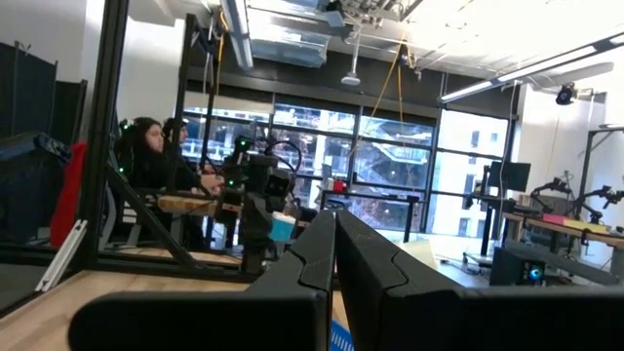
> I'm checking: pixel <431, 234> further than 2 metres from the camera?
Yes.
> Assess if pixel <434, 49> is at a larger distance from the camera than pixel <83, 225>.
Yes.
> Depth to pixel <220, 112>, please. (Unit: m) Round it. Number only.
4.3
